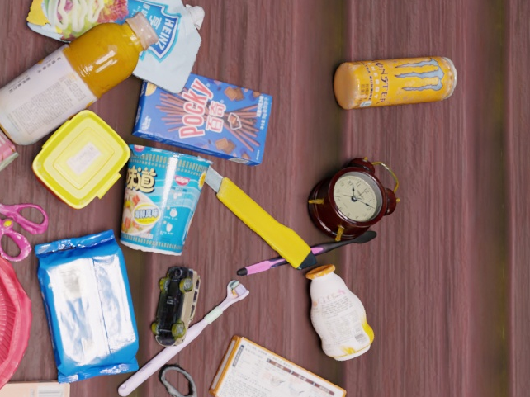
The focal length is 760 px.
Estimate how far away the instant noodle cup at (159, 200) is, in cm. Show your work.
Edges: (169, 150), (150, 252)
Physical size ≈ 11.4 cm
Size in pixels = √((169 − 150)² + (252 − 150)²) = 104 px
Depth = focal length × physical size / size in pixels = 760 × 11.4 / 104 = 83.3 cm
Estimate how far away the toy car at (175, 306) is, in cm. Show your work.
Edges: (181, 266), (167, 346)
Physical size ≈ 9.2 cm
Size in pixels = √((181 − 167)² + (346 − 266)²) = 81 px
Depth = focal length × physical size / size in pixels = 760 × 9.2 / 81 = 86.3 cm
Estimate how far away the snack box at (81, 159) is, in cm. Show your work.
Edges: (112, 128), (51, 191)
Physical size ≈ 9.4 cm
Size in pixels = √((112 − 51)² + (191 − 128)²) = 88 px
Depth = focal length × physical size / size in pixels = 760 × 9.4 / 88 = 81.2 cm
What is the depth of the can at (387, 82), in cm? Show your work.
Edges: (333, 87), (457, 76)
Physical size ≈ 15.5 cm
Size in pixels = √((457 − 333)² + (87 − 76)²) = 124 px
Depth = focal length × physical size / size in pixels = 760 × 15.5 / 124 = 95.0 cm
